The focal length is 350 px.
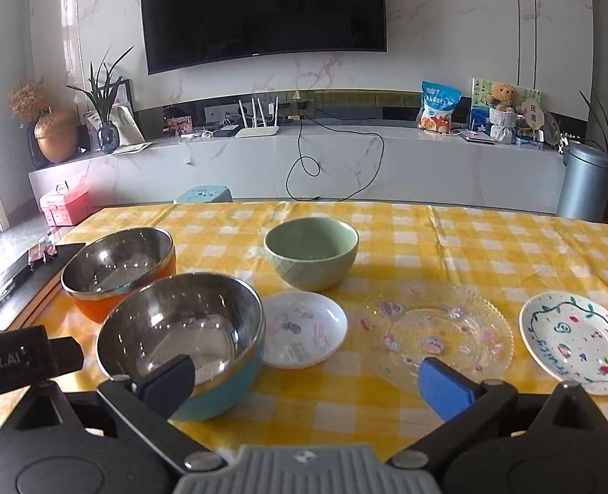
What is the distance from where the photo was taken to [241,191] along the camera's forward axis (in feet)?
5.47

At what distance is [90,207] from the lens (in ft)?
5.78

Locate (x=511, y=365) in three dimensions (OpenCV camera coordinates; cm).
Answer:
(18.6, 10.2, 26.1)

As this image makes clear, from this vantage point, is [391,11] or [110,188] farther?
[110,188]

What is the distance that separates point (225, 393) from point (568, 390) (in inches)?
7.63

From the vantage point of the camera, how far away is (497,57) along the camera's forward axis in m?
1.37

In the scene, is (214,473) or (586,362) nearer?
(214,473)

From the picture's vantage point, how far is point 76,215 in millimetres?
1668

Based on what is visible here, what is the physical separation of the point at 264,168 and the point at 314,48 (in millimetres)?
620

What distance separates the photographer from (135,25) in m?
1.51

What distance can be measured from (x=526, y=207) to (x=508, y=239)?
130.5 cm

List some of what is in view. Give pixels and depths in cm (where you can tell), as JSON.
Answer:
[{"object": "clear glass plate", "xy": [440, 333]}, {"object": "orange steel-lined bowl", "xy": [119, 264], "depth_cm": 35.6}, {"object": "green bowl", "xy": [311, 253]}, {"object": "small white plate", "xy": [304, 328], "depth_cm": 32.0}, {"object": "painted white plate", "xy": [579, 335], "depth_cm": 27.0}, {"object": "blue steel-lined bowl", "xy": [182, 330], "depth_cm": 27.0}]

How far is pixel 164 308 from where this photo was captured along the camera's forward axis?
27.6cm

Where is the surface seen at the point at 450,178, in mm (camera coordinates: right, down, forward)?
(662, -321, 1490)

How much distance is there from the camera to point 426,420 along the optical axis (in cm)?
22.6

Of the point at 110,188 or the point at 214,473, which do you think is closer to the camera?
the point at 214,473

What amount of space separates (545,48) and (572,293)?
67.07 inches

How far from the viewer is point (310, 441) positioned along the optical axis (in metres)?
0.22
